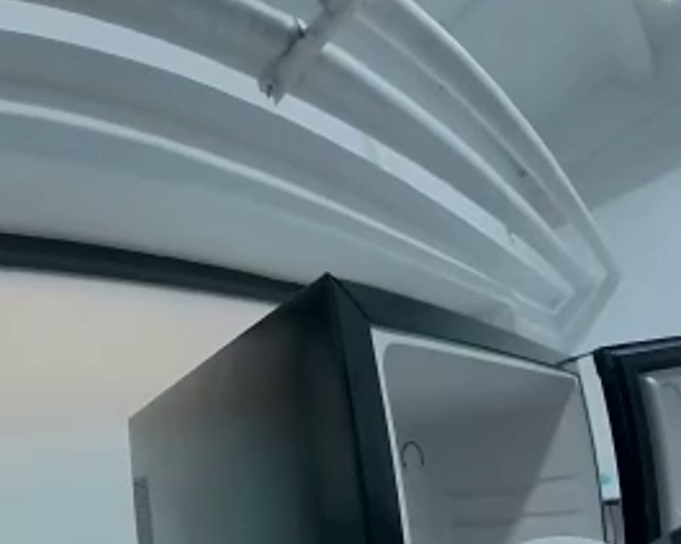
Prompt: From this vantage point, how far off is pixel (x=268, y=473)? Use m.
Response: Pixel (x=268, y=473) has a depth from the camera of 0.172 meters.

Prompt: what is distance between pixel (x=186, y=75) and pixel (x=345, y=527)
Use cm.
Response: Straight-line distance, pixel (x=186, y=75) to pixel (x=345, y=527): 99.1 centimeters.

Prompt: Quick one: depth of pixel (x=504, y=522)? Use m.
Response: From the viewpoint of this photo, pixel (x=504, y=522) is 0.415 meters away.

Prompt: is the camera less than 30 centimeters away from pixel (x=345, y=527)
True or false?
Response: True.

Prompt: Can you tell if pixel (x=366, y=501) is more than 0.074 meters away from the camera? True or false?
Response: True.

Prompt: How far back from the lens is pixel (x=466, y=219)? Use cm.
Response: The depth of pixel (x=466, y=219) is 168.4 centimeters.

